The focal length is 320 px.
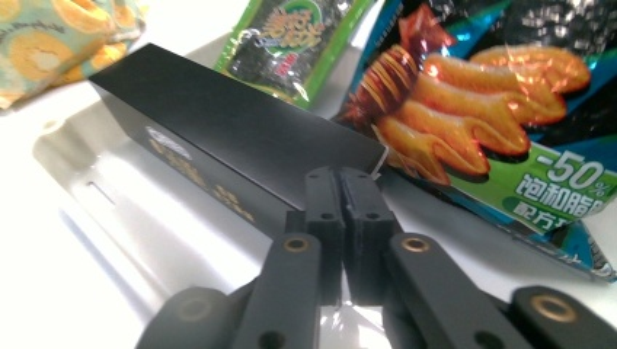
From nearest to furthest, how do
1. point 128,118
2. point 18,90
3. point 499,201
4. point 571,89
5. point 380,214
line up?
point 380,214
point 571,89
point 499,201
point 128,118
point 18,90

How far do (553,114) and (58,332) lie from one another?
23.0 cm

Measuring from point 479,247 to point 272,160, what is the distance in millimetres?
110

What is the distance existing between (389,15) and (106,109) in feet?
0.643

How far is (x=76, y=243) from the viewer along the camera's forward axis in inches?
7.15

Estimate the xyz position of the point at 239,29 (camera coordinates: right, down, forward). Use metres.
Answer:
(-0.057, -0.119, 0.261)

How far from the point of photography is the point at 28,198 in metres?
0.209

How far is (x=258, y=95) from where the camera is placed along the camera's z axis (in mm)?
166

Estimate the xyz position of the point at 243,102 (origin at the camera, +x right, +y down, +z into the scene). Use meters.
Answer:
(-0.033, -0.037, 0.164)

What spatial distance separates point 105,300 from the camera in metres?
0.157

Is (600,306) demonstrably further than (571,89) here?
Yes

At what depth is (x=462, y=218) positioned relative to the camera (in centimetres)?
16.7

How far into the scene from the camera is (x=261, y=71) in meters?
0.240

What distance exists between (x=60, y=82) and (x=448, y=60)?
0.347m

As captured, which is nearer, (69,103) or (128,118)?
(128,118)

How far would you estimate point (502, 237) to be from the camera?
15.8 centimetres

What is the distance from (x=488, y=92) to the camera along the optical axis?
12.2 cm

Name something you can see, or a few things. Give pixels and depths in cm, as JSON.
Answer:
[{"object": "matte black box", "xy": [224, 127], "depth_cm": 15.4}]
